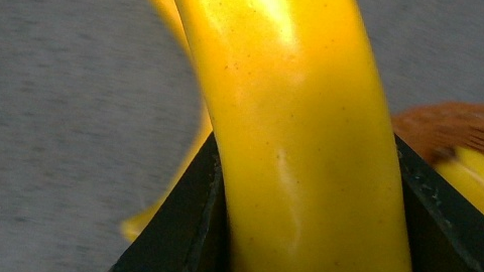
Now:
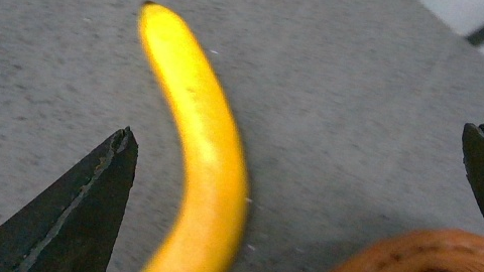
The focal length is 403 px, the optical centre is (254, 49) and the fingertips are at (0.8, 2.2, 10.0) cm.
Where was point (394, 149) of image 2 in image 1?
[393, 59]
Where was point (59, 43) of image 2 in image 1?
out of view
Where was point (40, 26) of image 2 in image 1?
out of view
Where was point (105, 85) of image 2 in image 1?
[115, 30]
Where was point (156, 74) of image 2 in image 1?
[162, 15]
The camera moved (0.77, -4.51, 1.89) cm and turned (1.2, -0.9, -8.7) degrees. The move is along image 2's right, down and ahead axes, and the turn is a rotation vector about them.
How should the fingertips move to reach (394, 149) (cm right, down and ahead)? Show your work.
Match in image 1: (393, 59)
Lens distortion: small
With the camera's turn undone = (393, 59) rotated by (-1.2, 0.9, 8.7) degrees = (397, 89)
Shift in y = 89 - 149 = -60 px
Pixels from centre = 89 - 49 = 40 px
Depth = (focal length * move down - pixels from centre * move ahead) / shift = (403 * (-4.51) - 40 * 1.89) / (-60) = (-1817.53 - 75.6) / (-60) = -1893.13 / (-60) = 31.6 cm
Right of the camera: about 11.1 cm
Down from the camera: about 8.0 cm
Offset = (right, down, depth) - fingertips = (11.1, 8.0, 31.6) - (0.8, 2.2, 10.0) = (10.3, 5.8, 21.6) cm
Is that point where the fingertips would close? no
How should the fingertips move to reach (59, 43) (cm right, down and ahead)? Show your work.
Match in image 1: out of view, so can't triangulate
Depth by eye: about 26.5 cm
Right of the camera = (x - centre x) * depth / focal length = (59 - 254) * 26.5 / 403 = -12.8 cm
Down from the camera = (y - centre y) * depth / focal length = (43 - 49) * 26.5 / 403 = -0.4 cm
Offset = (right, down, depth) - fingertips = (-12.8, -0.4, 26.5) - (0.8, 2.2, 10.0) = (-13.6, -2.6, 16.5) cm
Is that point where the fingertips would close? no
